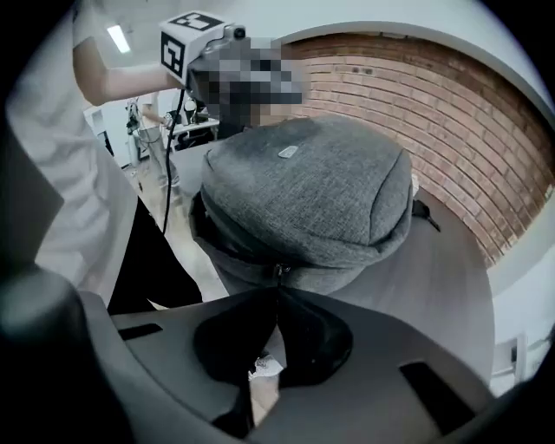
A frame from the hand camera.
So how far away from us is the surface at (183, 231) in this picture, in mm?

Around 1099 millimeters.

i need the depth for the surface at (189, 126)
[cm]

Somewhere near 122.1 centimeters.

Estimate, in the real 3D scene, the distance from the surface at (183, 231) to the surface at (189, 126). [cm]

It's about 131.3 centimeters.

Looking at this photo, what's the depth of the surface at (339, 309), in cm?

6.2 centimeters or so.

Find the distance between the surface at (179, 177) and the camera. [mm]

Approximately 299 millimeters.

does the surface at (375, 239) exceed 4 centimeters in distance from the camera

yep

